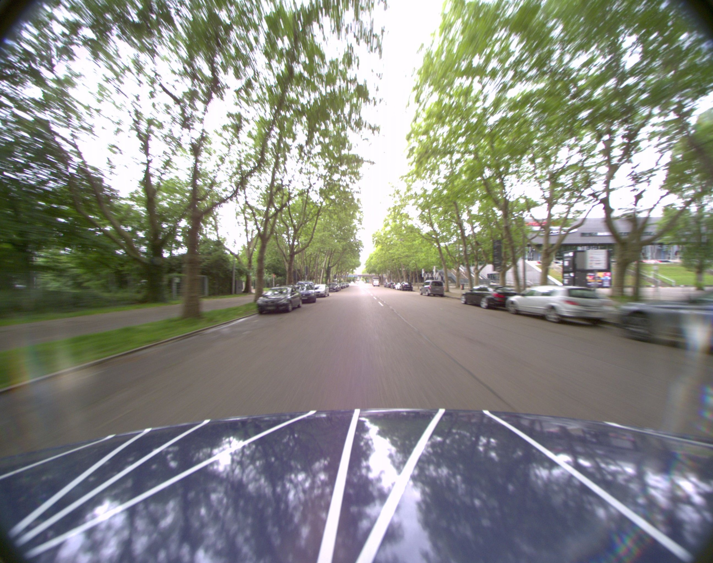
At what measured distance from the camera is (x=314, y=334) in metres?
8.12

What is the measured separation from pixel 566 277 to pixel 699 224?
16.3 metres

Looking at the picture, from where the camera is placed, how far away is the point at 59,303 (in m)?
13.4

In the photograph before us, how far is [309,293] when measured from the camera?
19.8 m

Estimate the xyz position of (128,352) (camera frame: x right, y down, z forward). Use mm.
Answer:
(-5959, 1762, 6489)

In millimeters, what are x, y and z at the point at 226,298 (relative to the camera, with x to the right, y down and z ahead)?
(-12785, 1373, 24322)

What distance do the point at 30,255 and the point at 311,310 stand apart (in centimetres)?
1727

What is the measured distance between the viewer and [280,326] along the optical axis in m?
10.0

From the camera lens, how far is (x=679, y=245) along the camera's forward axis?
1268 inches

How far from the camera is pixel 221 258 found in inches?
1059

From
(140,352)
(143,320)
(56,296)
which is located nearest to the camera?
(140,352)

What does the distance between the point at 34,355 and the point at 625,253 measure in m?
28.9

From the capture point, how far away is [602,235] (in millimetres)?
57673

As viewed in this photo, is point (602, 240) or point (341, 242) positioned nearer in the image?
point (341, 242)

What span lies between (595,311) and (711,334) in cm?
361

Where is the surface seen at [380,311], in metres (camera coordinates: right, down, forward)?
(1.16, 1.42, 13.02)

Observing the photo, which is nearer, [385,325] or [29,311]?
[385,325]

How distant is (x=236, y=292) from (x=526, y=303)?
92.6 ft

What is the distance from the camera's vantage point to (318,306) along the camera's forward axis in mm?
17456

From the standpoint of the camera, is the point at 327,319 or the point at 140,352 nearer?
the point at 140,352

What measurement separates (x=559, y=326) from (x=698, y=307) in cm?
368

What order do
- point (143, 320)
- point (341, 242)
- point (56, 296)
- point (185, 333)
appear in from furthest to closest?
point (341, 242) > point (56, 296) > point (143, 320) > point (185, 333)

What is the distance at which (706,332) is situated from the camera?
533 cm
